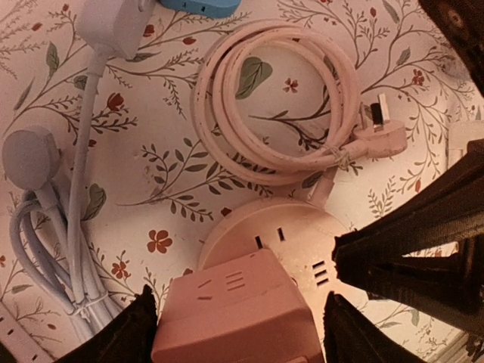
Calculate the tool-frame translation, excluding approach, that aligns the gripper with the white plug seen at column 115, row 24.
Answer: Left 6.4 centimeters; up 11.3 centimeters
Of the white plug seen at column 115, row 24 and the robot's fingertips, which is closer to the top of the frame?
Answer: The white plug seen at column 115, row 24
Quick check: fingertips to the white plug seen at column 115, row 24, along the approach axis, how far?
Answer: 6.6 centimeters
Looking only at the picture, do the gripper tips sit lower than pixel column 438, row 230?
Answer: Yes
